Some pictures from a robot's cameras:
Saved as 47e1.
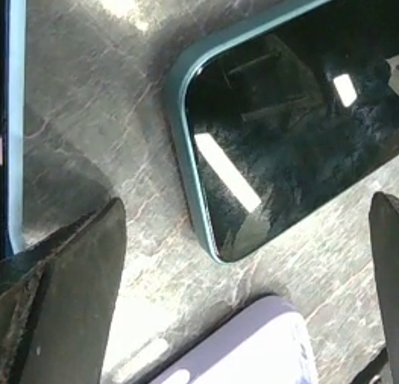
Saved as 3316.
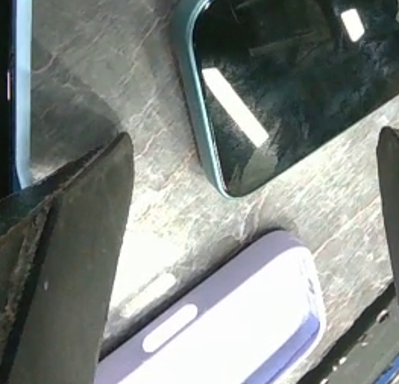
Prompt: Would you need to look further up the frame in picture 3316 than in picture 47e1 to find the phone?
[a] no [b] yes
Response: b

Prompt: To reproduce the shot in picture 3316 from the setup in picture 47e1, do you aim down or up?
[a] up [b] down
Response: b

